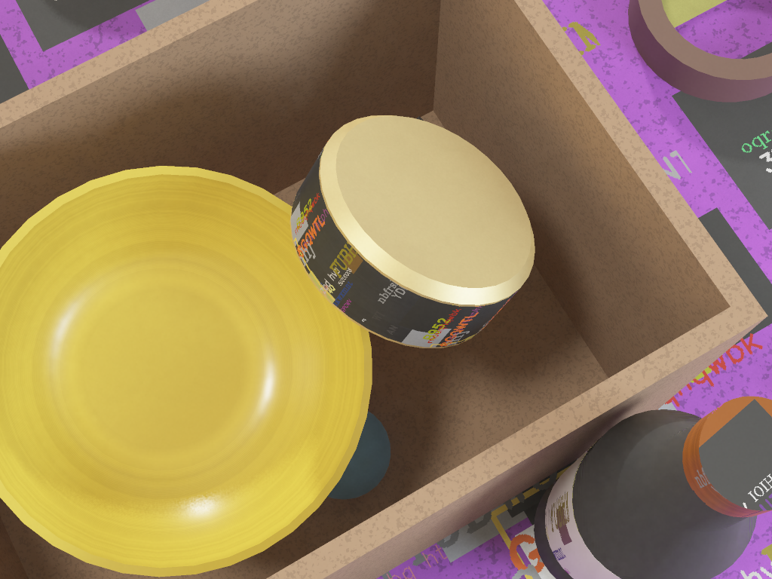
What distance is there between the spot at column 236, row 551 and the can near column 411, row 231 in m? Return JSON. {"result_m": 0.127}
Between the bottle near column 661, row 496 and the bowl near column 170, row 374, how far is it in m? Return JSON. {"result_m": 0.186}
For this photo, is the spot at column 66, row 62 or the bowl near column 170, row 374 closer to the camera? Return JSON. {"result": "bowl near column 170, row 374"}
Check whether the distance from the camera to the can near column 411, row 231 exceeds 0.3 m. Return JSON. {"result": true}
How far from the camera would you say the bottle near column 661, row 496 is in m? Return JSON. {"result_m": 0.322}
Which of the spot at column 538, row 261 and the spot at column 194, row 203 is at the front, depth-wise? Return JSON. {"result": "spot at column 194, row 203"}
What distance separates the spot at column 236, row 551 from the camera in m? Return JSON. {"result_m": 0.373}
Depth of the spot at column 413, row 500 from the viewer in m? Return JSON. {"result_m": 0.338}
